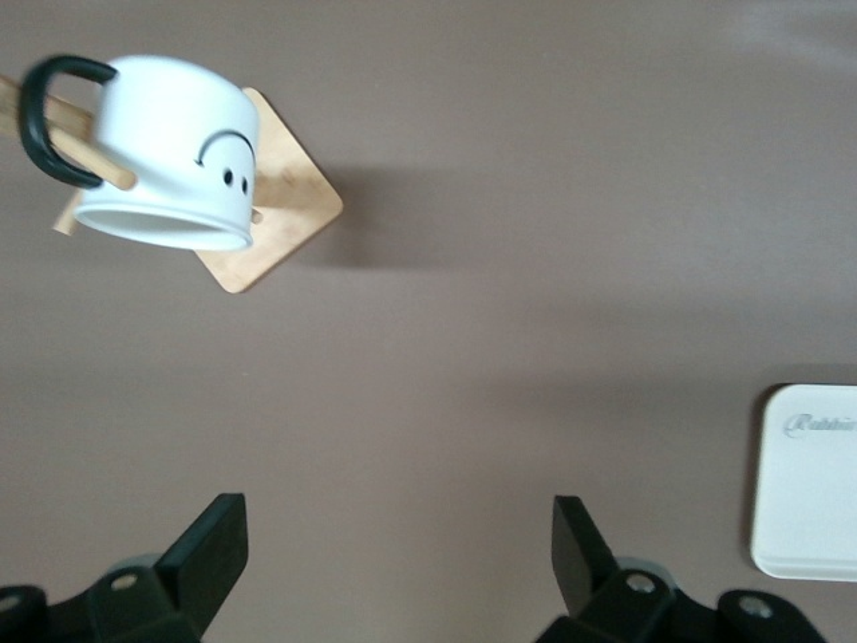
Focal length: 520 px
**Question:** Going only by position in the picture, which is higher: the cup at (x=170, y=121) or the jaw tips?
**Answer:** the cup at (x=170, y=121)

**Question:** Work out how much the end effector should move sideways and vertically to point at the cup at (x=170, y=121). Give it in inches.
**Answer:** left by 5.1 inches, up by 6.4 inches

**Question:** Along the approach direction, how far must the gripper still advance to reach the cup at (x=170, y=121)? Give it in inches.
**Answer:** 4.9 inches

